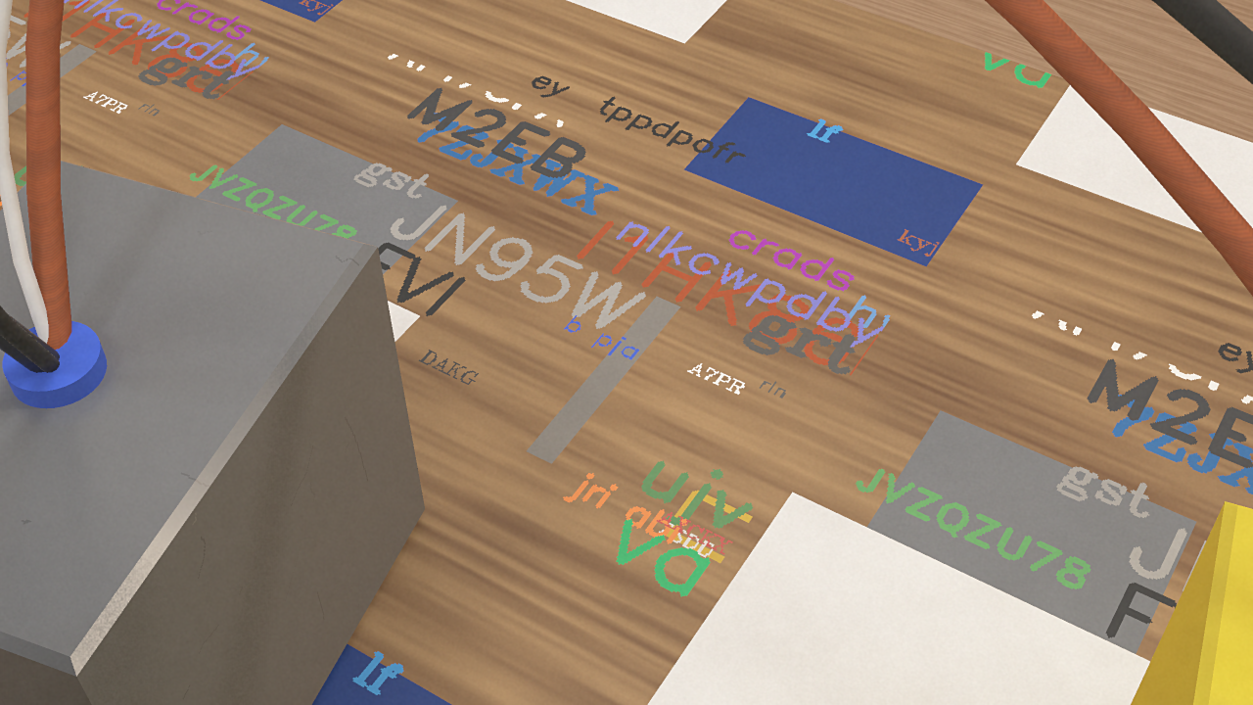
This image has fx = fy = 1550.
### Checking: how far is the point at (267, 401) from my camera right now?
29.7 centimetres

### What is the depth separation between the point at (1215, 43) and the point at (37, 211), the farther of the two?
16.4 centimetres

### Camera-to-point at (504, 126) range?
49.9 centimetres

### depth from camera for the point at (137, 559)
27.1 centimetres

